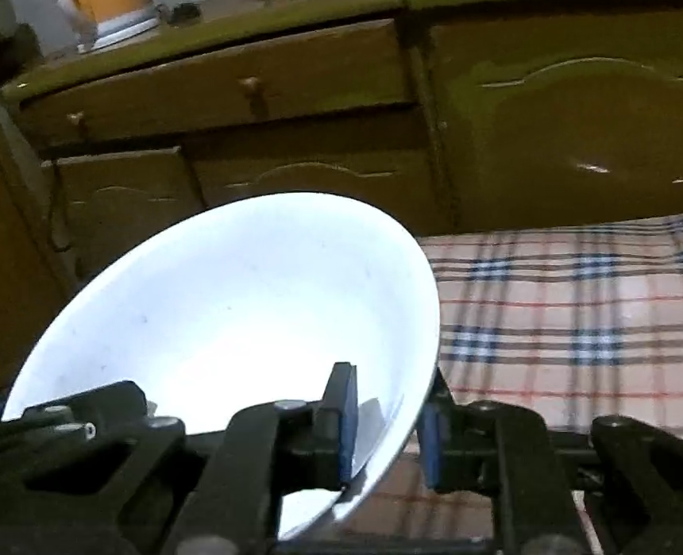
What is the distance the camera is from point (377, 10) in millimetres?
624

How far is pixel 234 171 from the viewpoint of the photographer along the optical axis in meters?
0.849

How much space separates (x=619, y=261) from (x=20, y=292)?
3.640 ft

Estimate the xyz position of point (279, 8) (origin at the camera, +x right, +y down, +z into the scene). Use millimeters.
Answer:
(-80, -331, 677)

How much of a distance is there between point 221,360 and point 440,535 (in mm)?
222

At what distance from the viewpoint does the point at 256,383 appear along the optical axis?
0.658 feet

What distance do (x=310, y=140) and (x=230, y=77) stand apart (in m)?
0.137

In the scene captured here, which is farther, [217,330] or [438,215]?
[438,215]

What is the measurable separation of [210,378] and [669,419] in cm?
32.5

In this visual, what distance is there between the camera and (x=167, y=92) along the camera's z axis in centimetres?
78.4

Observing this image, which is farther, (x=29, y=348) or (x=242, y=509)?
(x=29, y=348)

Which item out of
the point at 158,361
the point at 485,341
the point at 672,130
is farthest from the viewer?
the point at 672,130

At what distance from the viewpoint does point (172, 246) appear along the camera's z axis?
0.689 ft

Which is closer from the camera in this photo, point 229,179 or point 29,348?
point 229,179

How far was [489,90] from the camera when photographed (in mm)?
636

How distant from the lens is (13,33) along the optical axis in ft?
4.297

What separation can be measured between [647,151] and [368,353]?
569 millimetres

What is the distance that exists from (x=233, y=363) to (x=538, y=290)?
0.371 meters

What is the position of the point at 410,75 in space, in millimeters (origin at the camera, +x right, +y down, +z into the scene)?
(79, -235, 658)

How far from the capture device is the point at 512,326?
0.483 metres

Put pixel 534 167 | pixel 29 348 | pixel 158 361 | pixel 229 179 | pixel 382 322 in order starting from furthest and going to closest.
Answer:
1. pixel 29 348
2. pixel 229 179
3. pixel 534 167
4. pixel 158 361
5. pixel 382 322

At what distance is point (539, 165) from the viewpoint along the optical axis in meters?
0.666

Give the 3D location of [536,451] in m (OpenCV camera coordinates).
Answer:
(0.028, 0.026, 0.081)
